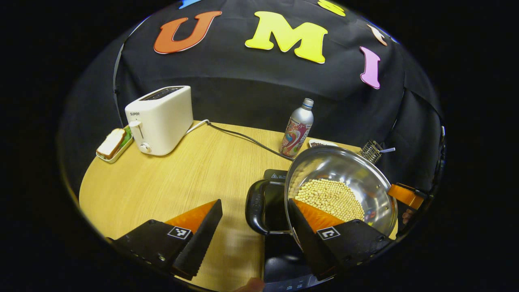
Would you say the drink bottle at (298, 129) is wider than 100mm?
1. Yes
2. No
2.
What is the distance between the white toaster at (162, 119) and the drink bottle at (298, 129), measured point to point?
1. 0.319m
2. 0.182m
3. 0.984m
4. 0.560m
1.
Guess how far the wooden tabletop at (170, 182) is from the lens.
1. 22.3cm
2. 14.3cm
1.
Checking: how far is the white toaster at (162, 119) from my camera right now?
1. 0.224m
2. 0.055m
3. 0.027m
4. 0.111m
1.
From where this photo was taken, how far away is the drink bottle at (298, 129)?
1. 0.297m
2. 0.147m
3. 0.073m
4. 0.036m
1.
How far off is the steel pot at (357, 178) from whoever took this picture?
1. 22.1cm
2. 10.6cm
1.
